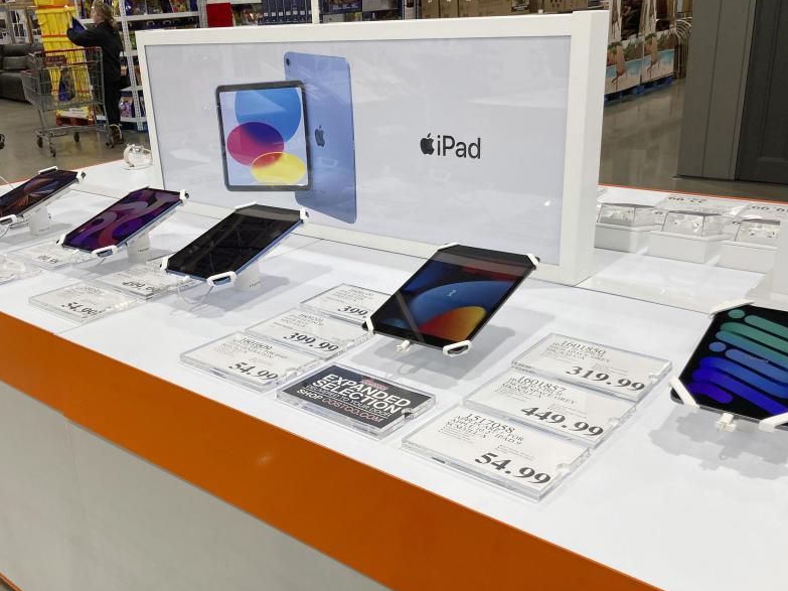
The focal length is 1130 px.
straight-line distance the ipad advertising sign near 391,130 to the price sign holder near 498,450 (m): 0.69
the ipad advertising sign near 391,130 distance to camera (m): 1.75
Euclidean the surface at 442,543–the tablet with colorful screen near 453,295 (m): 0.39
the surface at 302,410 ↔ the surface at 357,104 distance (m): 0.63
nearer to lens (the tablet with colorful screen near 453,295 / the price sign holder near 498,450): price sign holder
